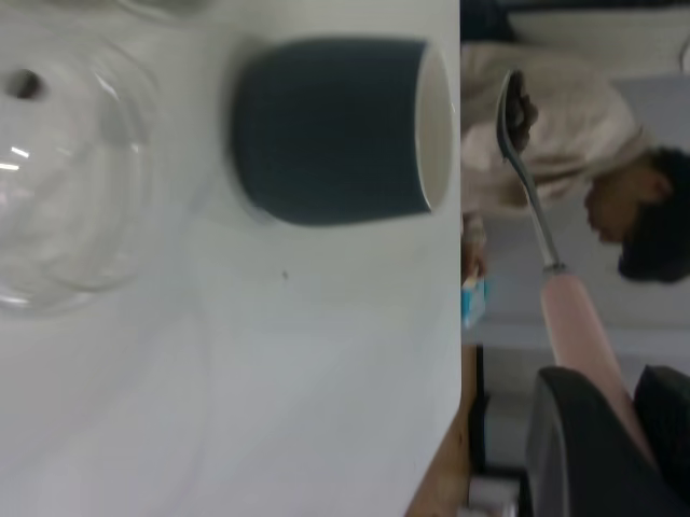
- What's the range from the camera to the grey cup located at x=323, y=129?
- about 28.3 centimetres
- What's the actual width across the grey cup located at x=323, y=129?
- about 11.1 centimetres
